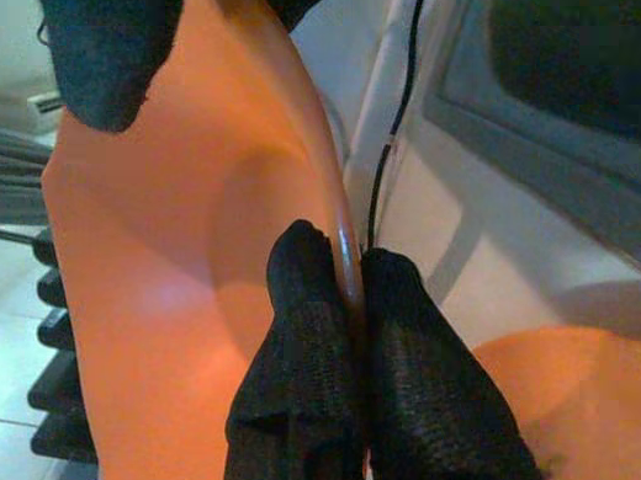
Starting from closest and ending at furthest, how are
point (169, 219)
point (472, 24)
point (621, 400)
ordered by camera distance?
point (621, 400) → point (169, 219) → point (472, 24)

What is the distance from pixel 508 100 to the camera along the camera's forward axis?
0.277 m

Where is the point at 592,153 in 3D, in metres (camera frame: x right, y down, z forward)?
(0.106, -0.034, 0.193)

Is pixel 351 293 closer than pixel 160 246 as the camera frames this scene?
Yes

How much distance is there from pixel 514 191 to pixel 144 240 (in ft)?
0.590

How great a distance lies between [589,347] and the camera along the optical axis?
161 mm

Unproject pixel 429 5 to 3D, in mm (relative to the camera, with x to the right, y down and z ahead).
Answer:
(94, -202, 421)

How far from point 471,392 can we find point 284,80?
0.201ft

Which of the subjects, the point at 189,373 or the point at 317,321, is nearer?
the point at 317,321

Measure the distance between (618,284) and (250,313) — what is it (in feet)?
0.449

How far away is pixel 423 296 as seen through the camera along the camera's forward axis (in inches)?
3.01

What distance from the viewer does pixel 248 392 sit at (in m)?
0.063

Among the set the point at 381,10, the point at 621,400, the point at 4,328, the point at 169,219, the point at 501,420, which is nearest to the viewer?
the point at 501,420

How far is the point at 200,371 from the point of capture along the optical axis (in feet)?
0.731

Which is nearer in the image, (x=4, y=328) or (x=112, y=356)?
(x=112, y=356)

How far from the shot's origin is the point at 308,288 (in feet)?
0.248

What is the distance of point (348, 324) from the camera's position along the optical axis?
7.5 cm

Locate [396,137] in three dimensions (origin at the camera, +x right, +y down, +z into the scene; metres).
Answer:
(0.069, -0.094, 0.452)

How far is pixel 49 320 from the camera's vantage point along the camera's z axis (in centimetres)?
63.6

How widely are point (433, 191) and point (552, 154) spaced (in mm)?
134

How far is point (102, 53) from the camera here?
0.252 ft

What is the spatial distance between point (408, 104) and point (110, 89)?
1.283ft

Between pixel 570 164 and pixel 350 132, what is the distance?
287mm
